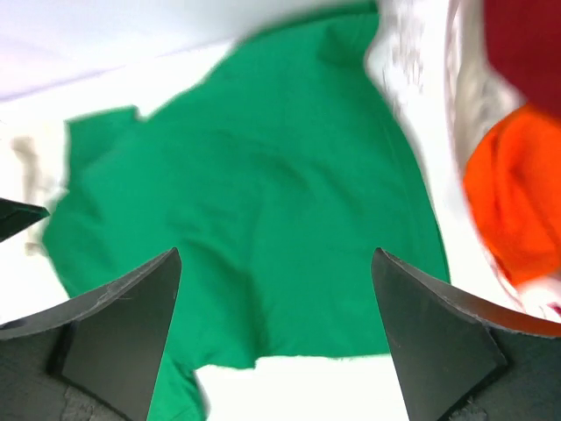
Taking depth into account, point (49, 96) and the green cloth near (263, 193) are 47 cm apart.
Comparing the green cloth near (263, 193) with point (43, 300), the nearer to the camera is the green cloth near (263, 193).
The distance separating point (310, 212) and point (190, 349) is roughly 26 cm.
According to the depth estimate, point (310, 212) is 40 cm from the camera.
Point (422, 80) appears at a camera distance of 36 cm.
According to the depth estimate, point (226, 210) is 45 cm from the camera.
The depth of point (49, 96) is 61 cm.
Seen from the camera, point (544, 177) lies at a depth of 23 cm.
